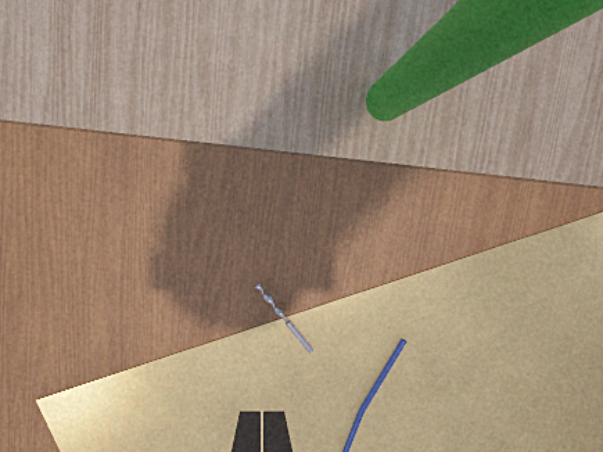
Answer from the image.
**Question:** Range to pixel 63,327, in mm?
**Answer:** 278 mm

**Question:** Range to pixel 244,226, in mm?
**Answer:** 280 mm

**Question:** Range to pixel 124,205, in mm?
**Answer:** 274 mm

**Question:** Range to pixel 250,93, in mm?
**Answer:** 985 mm

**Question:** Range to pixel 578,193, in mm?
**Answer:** 293 mm

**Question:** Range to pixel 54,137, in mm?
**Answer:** 267 mm

